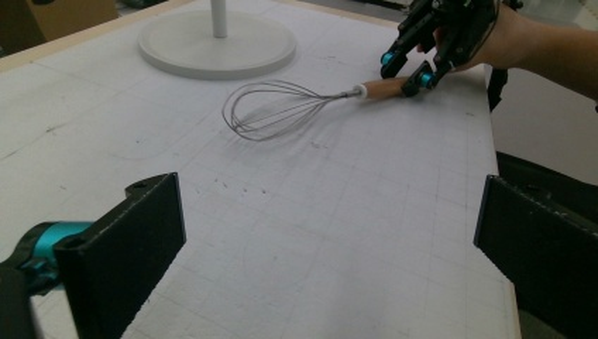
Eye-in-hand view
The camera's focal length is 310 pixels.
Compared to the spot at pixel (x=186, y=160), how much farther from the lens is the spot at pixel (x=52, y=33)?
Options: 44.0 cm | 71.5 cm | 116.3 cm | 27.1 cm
116.3 cm
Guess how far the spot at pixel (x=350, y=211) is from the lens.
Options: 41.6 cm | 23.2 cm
23.2 cm
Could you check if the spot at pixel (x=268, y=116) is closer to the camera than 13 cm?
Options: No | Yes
No
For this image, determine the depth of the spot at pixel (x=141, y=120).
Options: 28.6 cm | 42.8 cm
28.6 cm
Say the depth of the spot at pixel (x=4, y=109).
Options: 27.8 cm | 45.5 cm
27.8 cm
